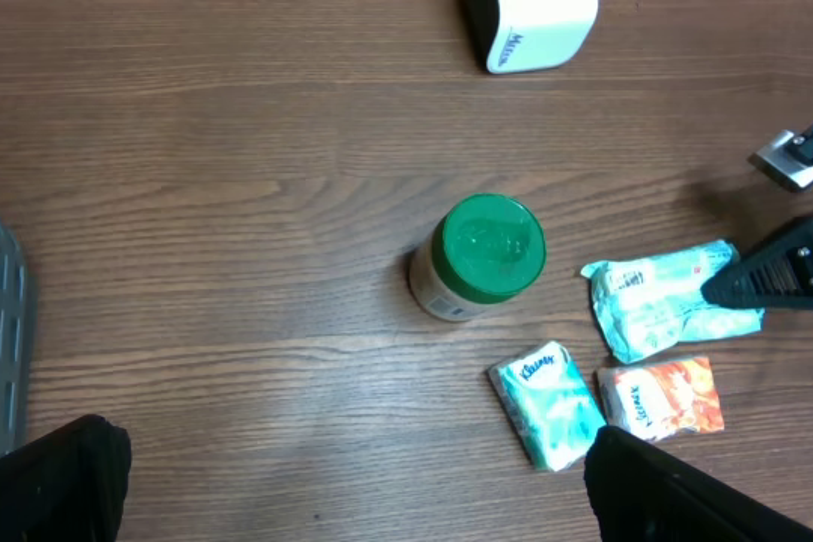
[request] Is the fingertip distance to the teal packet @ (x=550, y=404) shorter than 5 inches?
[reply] No
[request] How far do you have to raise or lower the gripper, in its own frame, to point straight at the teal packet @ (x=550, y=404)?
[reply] 5.9 inches down
